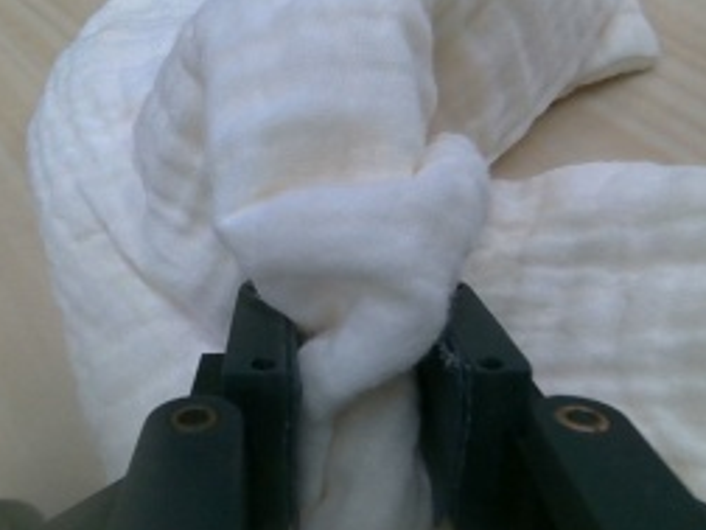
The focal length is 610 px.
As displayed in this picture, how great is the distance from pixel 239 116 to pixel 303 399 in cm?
3.9

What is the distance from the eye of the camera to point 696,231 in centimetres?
9.9

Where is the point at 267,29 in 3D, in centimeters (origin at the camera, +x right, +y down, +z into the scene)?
(-1.2, -3.3, 8.5)

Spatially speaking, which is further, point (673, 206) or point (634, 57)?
point (634, 57)

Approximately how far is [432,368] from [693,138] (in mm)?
86

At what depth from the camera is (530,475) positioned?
6.9 cm

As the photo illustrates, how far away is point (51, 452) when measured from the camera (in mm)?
108

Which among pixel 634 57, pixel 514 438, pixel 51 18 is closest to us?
pixel 514 438

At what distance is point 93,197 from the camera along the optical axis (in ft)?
0.356

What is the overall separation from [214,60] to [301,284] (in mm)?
35

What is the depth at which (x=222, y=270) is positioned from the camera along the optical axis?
9.3 centimetres

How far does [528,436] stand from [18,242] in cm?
12.2

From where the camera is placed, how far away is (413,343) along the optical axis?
8.0cm

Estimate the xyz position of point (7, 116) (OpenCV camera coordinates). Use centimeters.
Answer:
(-9.4, -4.0, 15.7)

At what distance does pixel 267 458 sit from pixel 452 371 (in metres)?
0.025

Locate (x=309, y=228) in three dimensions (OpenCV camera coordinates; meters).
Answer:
(-0.006, -0.005, 0.079)

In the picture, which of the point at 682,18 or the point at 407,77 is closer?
the point at 407,77

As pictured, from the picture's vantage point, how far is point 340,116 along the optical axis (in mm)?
83

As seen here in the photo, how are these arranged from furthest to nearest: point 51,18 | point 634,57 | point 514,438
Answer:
point 51,18 > point 634,57 > point 514,438

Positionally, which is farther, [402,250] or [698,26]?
[698,26]

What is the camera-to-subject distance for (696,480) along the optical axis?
0.278 ft

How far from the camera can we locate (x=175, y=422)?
0.066m

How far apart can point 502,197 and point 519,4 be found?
0.032 metres
